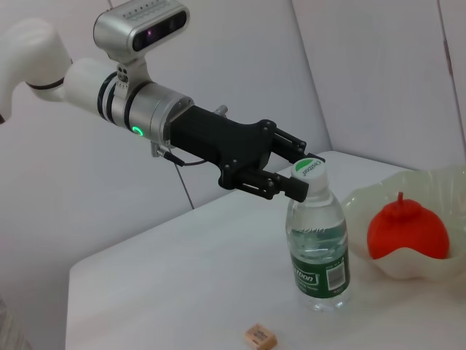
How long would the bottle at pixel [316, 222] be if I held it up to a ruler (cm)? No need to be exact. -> 17 cm
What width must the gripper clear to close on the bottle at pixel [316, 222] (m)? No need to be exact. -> 0.06 m
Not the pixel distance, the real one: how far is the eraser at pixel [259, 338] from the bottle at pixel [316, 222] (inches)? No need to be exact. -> 5 in
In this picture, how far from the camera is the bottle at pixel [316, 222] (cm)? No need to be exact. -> 45 cm
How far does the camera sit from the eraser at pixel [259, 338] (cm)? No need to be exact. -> 45 cm
